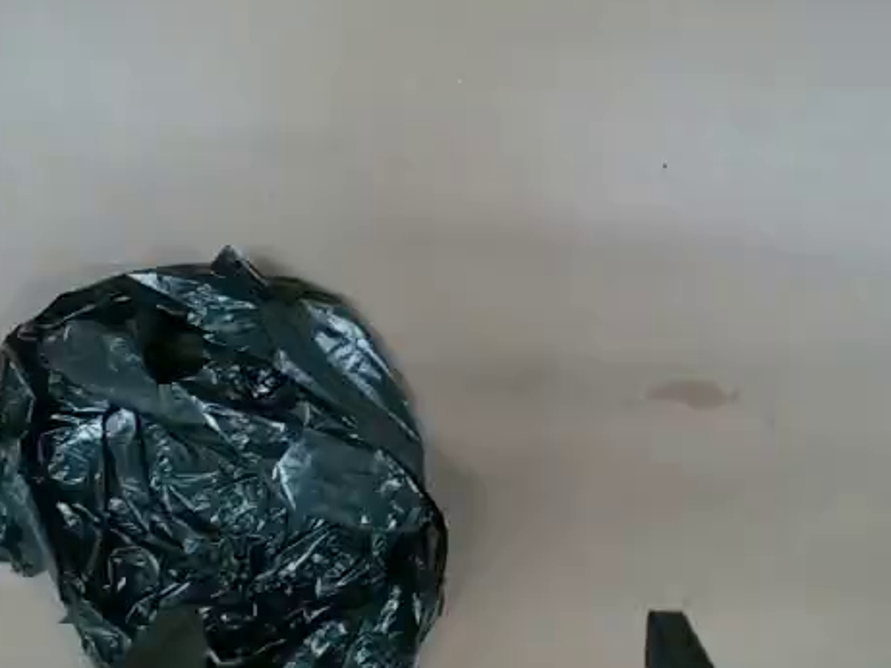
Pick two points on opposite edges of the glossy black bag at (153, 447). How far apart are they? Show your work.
Physical size ≈ 36.8 cm
Edge pixels: (3, 348), (428, 630)
Size in the image = √((428 - 3)² + (630 - 348)²) = 510 px
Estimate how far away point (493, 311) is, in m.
0.588
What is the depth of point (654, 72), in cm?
56.3
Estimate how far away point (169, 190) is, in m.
0.514
